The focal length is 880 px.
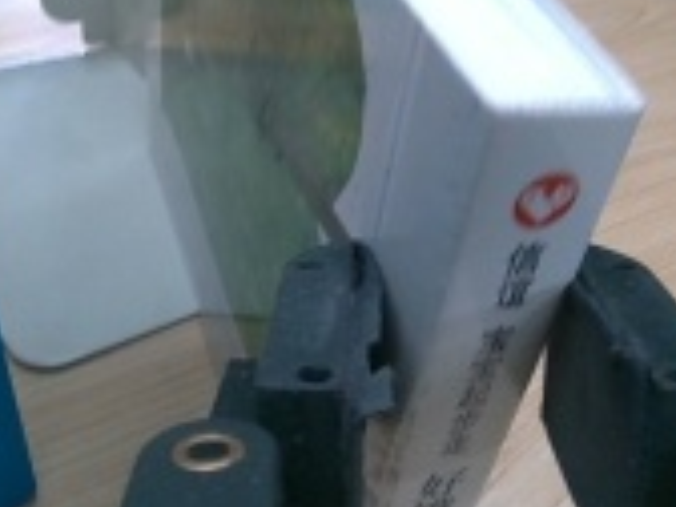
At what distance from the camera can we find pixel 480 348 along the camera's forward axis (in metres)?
0.090

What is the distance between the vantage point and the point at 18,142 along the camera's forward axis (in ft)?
0.881

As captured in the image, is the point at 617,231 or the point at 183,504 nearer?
the point at 183,504

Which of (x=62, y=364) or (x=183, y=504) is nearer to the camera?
(x=183, y=504)

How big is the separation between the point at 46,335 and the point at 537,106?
16.7 centimetres

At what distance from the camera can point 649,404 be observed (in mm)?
74

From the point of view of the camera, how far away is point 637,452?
7.5cm

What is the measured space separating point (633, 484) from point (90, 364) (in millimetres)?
159

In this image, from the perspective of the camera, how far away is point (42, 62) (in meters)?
0.305

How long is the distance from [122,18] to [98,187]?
8.0 cm

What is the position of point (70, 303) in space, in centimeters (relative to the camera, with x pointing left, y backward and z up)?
(6.7, -22.1, -1.3)

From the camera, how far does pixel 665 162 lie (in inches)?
12.32

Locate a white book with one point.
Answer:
(460, 162)

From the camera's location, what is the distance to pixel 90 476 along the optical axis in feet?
0.614

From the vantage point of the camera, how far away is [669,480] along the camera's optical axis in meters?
0.075

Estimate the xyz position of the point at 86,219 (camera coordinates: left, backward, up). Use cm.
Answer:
(7.0, -24.6, 0.9)

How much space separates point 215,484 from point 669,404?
0.038 metres

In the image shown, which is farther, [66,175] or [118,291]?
[66,175]
